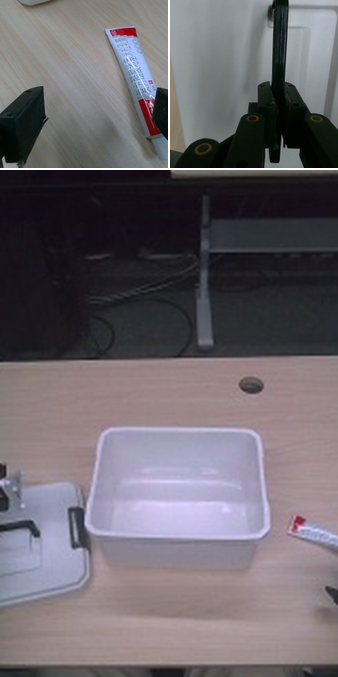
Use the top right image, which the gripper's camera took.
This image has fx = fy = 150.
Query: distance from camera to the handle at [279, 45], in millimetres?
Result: About 87 millimetres
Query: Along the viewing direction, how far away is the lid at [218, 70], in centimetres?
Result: About 17.2 centimetres
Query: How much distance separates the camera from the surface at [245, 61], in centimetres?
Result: About 16.5 centimetres
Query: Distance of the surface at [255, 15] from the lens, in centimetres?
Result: About 14.9 centimetres
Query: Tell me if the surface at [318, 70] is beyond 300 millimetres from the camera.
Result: No
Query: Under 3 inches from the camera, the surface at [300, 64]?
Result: No
